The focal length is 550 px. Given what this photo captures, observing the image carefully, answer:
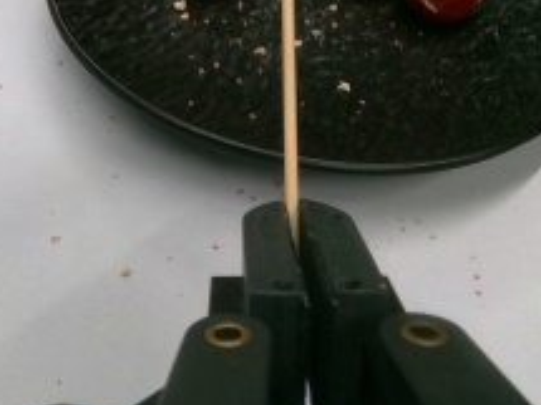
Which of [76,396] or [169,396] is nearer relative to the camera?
[169,396]

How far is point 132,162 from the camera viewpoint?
176 millimetres

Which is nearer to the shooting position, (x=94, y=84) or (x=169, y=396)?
(x=169, y=396)

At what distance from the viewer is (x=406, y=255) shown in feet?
0.552

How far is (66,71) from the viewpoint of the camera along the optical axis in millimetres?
197

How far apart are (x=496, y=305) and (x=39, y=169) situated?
145mm

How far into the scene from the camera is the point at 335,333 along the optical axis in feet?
0.248

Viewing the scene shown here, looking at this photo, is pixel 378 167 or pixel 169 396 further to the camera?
pixel 378 167

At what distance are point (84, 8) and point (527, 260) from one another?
0.168 meters

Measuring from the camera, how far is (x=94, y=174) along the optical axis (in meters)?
0.171

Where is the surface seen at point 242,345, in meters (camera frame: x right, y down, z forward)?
(-0.004, 0.018, 0.069)

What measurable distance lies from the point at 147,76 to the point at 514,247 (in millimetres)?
127

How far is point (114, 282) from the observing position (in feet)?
0.493

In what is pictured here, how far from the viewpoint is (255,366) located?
6.5 cm

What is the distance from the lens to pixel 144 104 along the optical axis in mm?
159

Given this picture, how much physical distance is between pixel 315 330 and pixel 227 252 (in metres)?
0.080

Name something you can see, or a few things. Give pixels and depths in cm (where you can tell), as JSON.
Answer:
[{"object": "plate", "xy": [459, 104], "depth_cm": 19.0}, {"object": "skewer", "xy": [285, 54]}]

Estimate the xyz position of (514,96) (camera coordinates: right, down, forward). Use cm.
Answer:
(8.2, -3.6, 19.1)
